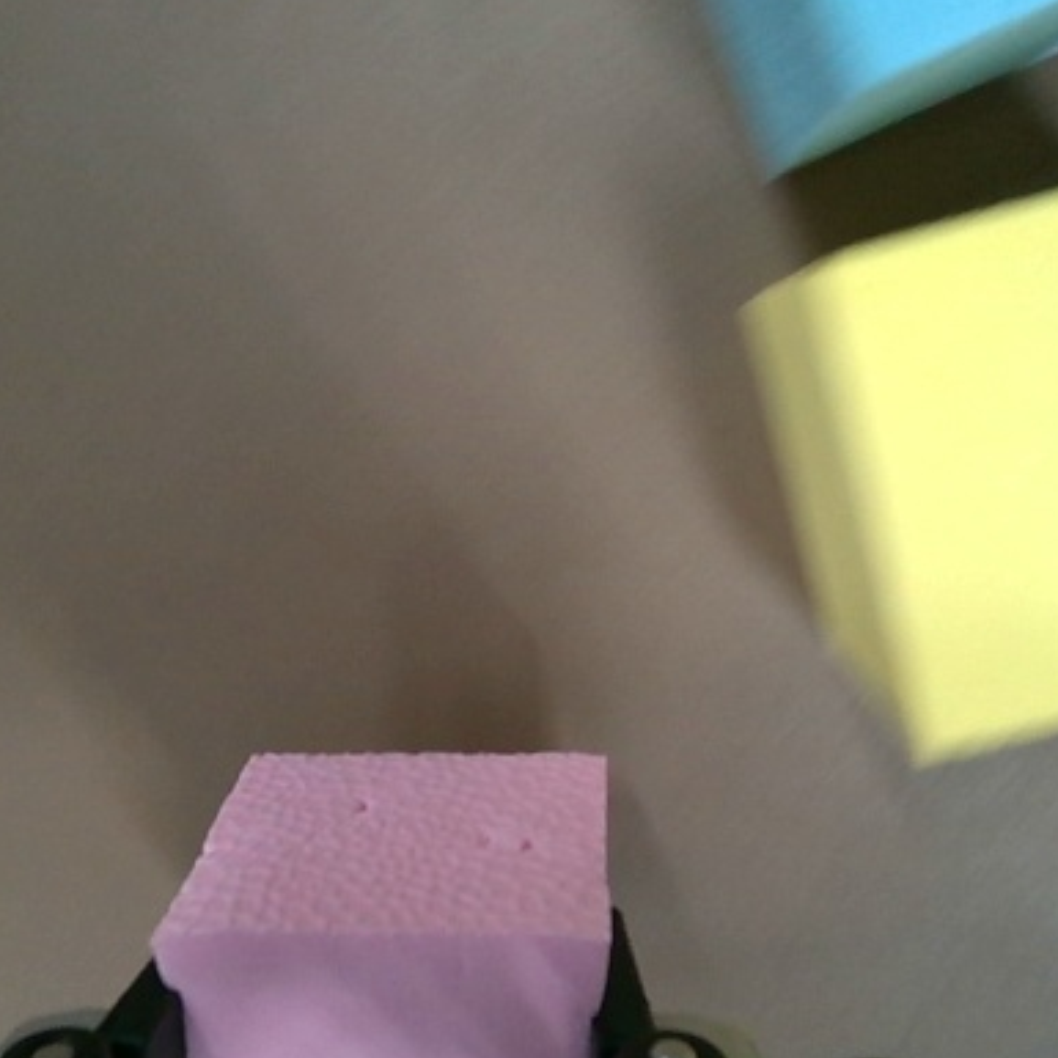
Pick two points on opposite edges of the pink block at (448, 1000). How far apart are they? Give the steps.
Physical size ~ 4.8 cm
Edge pixels: (185, 1000), (597, 1000)
Size in pixels = 597 - 185 = 412 px
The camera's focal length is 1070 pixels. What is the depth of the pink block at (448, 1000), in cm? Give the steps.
Depth = focal length * physical size / size in pixels = 1070 * 4.8 / 412 = 12.5 cm
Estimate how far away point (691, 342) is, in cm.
18.5
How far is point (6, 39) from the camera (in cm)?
18.9
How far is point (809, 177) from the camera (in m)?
0.177
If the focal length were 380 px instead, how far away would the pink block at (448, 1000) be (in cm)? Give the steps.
Depth = focal length * physical size / size in pixels = 380 * 4.8 / 412 = 4.4 cm
